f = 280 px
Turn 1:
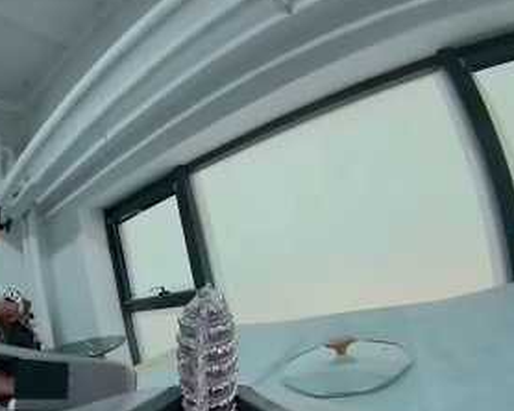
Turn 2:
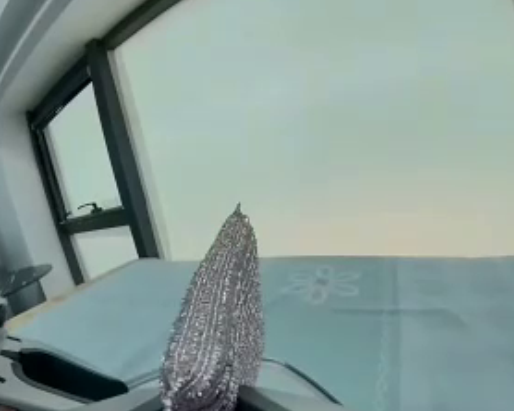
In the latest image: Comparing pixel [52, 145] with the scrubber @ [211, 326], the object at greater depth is pixel [52, 145].
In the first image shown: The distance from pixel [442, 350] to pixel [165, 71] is 1.49 m.
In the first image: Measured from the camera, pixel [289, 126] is 1.62 m away.
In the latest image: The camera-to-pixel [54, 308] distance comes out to 0.61 m.
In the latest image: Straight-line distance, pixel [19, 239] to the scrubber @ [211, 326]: 2.26 m.
